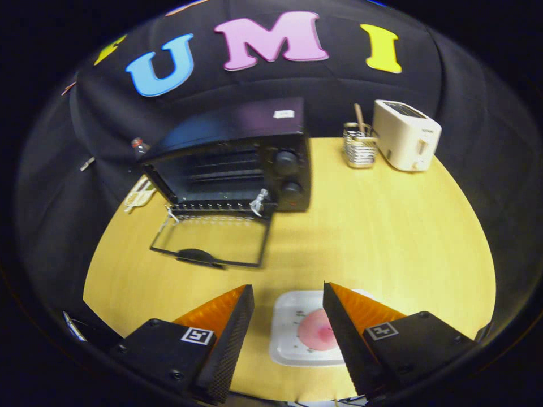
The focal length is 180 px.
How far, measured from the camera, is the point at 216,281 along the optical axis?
292 mm

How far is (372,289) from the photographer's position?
22.5cm

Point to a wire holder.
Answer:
(360, 145)

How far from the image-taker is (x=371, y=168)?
463 millimetres

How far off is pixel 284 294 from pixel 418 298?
0.761 ft

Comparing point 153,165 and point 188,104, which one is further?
point 188,104

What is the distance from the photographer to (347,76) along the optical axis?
0.470m

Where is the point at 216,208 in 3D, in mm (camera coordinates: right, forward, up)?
(-117, 372, -11)

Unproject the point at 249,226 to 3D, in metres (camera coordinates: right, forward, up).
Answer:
(-0.046, 0.380, -0.056)

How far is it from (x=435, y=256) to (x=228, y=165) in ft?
1.760

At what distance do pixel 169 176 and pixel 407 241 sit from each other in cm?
54.0

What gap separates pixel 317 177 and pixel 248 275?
12.83 inches

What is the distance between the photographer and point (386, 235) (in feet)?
0.968

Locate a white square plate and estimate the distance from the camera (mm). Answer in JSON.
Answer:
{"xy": [291, 327], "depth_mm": 203}

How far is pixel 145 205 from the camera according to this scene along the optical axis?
55.1 centimetres

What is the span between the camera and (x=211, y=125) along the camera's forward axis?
325 millimetres

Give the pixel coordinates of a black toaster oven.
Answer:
(237,161)

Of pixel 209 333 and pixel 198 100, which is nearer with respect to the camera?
pixel 209 333

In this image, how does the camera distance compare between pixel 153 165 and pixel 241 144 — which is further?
pixel 153 165

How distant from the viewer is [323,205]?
38.9 centimetres

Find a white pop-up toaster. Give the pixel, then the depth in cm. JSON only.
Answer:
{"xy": [408, 135], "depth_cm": 32.2}
